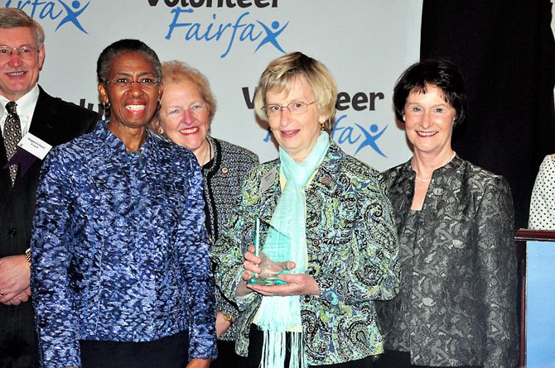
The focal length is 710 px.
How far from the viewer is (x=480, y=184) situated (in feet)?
9.61

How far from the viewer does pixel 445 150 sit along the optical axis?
3.08 meters

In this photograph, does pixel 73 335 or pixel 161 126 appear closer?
pixel 73 335

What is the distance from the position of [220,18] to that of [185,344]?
238 cm

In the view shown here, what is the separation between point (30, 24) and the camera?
3.40 m

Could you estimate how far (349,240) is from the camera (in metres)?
2.64

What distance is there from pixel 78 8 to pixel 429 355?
9.98 feet

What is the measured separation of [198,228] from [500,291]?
1.23 metres

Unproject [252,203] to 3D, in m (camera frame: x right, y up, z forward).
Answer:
(-0.10, -0.08, 2.83)

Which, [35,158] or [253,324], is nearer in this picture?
[253,324]

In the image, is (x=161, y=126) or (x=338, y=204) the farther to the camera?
(x=161, y=126)

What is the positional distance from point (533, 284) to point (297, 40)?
7.29 ft

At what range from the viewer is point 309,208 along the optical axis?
2.68 metres

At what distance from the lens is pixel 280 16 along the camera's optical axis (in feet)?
13.9

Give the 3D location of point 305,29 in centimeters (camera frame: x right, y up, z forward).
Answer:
(17, 92, 421)

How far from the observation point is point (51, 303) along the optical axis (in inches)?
92.0

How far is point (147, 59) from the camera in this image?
2629 mm

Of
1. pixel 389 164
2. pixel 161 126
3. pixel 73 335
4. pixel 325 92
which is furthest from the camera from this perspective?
pixel 389 164

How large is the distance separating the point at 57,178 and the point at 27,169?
90cm

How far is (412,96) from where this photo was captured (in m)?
3.07

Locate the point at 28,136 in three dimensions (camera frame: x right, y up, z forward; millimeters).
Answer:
(-1148, 218, 3266)

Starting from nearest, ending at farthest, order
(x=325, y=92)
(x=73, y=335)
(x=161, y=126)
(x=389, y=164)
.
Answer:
(x=73, y=335) < (x=325, y=92) < (x=161, y=126) < (x=389, y=164)

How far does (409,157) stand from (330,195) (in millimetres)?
1555
